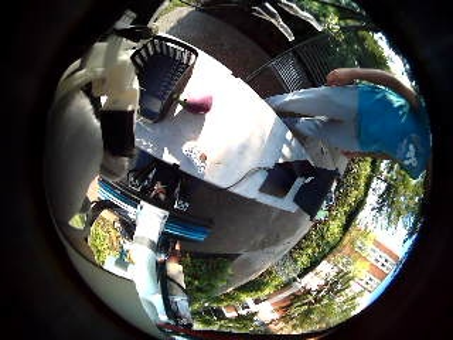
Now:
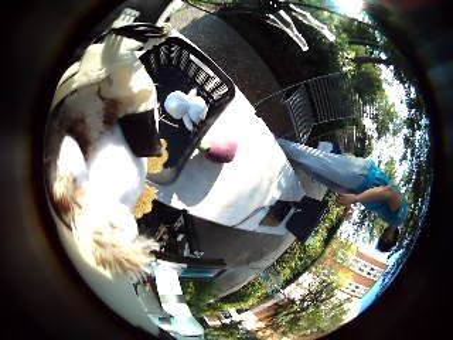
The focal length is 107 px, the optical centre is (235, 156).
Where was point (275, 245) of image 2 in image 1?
[289, 228]
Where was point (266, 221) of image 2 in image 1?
[268, 189]
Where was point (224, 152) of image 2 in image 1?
[199, 101]
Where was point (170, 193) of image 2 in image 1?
[163, 147]
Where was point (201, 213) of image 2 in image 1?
[192, 168]
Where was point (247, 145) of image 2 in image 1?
[227, 101]
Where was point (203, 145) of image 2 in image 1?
[181, 98]
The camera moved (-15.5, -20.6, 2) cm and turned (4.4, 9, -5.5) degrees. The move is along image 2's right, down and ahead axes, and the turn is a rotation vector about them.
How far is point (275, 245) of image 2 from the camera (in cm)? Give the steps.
Same point in image 1: (289, 228)
Lens distortion: too large to triangulate
Depth by eye ≈ 220.5 cm
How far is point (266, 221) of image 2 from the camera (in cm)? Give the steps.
Same point in image 1: (268, 189)
Lens distortion: too large to triangulate
Depth by eye ≈ 75.8 cm
